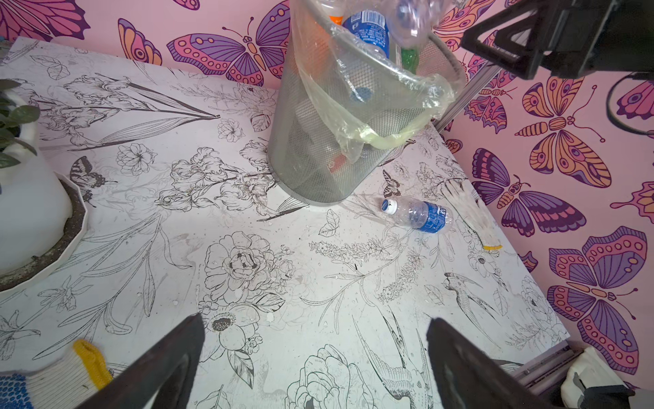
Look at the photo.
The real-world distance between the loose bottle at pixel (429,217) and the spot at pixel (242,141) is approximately 43.4 centimetres.
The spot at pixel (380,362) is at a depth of 36.1 centimetres.
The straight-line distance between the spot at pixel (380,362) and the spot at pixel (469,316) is 24.1 centimetres.
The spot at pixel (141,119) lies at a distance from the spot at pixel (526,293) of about 93.3 centimetres.
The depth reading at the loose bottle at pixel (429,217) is 50.1 centimetres.
